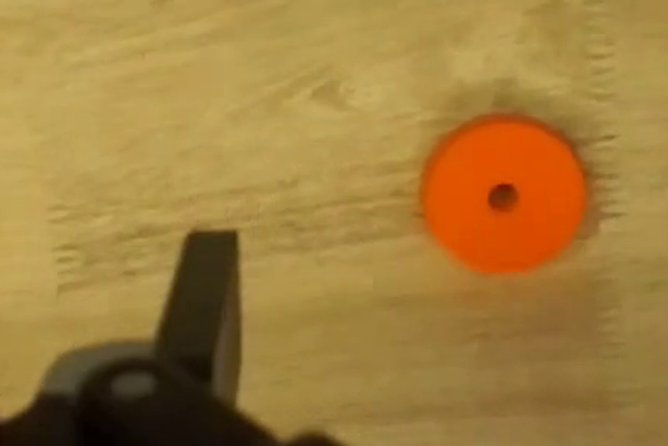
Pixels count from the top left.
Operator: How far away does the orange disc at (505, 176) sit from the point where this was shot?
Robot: Around 0.262m.
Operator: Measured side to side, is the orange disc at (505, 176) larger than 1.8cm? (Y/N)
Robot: Y.
